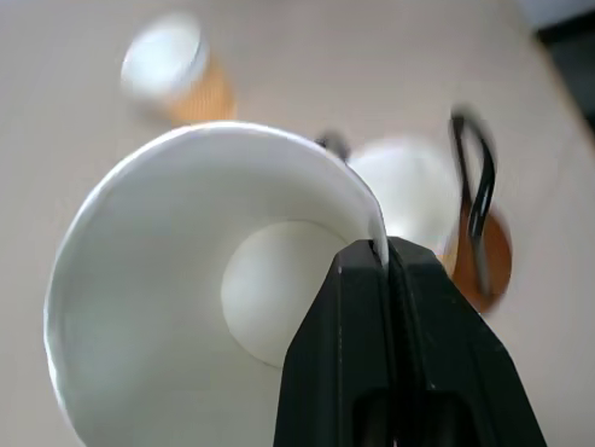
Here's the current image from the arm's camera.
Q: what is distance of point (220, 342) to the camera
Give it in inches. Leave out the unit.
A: 5.8
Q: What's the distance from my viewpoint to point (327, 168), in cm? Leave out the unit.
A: 8.7
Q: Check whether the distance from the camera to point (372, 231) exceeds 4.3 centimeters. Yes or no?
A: Yes.
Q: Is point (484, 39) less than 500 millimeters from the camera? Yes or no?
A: Yes.
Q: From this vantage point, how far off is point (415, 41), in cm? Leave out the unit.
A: 38.8
